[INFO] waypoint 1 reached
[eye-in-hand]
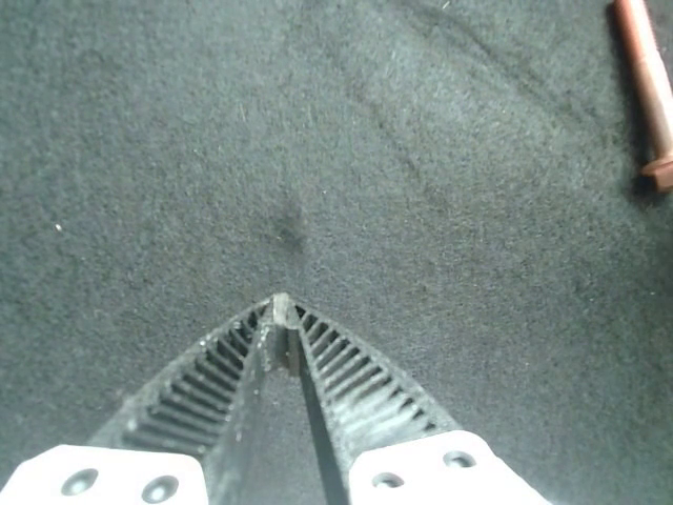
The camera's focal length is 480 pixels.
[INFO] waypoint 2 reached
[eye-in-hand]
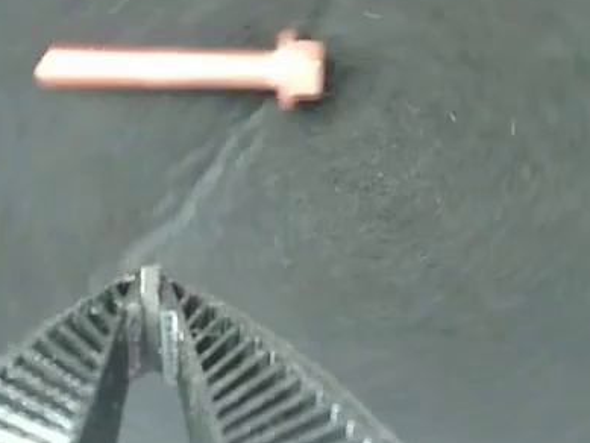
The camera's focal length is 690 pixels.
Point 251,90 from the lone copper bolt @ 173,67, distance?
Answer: Roughly 0.021 m.
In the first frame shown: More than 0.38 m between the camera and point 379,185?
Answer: no
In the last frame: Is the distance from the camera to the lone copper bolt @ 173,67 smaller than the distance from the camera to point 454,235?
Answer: yes
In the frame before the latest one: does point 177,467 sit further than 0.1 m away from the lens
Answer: no
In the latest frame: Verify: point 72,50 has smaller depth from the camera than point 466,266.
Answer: yes
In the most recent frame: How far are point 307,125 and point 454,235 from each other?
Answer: Somewhere around 0.051 m.
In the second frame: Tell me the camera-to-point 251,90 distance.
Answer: I'd estimate 0.174 m.
